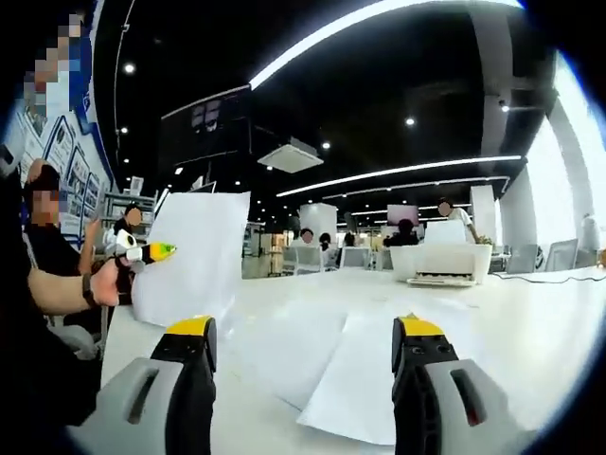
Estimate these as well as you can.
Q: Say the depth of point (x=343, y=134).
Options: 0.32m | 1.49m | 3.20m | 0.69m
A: 3.20m
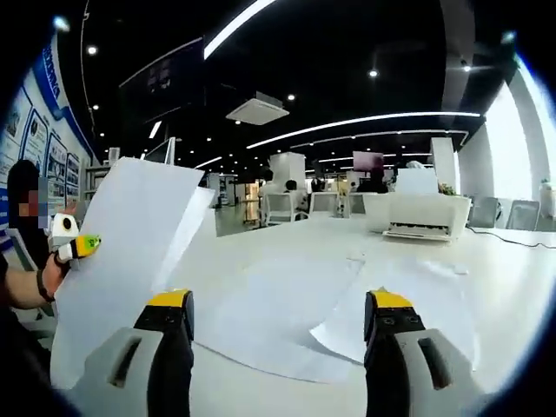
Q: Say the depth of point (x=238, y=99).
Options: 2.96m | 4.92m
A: 2.96m
